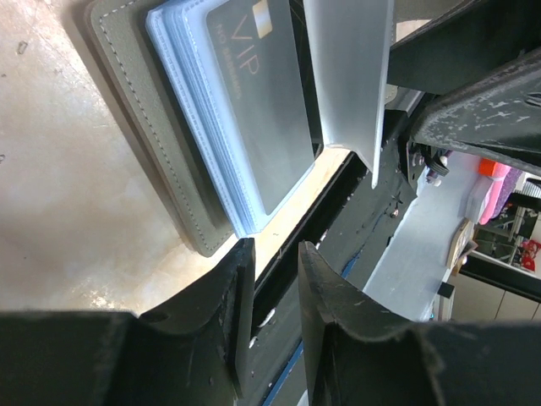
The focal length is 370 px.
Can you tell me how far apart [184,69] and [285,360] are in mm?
221

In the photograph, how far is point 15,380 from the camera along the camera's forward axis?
0.030 meters

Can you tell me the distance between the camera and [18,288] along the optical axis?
0.108m

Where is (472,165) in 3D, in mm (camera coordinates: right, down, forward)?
(346, -65, 620)

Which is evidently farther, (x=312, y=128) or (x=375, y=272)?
(x=375, y=272)

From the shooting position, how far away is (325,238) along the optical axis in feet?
0.856

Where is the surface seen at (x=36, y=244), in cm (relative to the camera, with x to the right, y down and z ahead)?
(-6.9, 1.2, 10.8)

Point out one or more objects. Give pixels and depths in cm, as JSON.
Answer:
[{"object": "black card", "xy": [260, 93], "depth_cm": 13.9}]

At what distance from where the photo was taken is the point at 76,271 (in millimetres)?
120

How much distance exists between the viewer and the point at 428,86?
0.530ft

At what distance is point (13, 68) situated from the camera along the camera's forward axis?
91 millimetres

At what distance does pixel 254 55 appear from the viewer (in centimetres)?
13.1

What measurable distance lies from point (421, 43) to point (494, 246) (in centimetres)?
645.7

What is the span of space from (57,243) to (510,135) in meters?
0.155

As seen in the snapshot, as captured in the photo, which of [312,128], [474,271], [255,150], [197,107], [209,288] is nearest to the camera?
[209,288]

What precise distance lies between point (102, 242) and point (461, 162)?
0.557 metres

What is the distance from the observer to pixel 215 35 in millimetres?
114

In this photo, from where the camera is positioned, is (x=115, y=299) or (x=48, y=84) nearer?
(x=48, y=84)
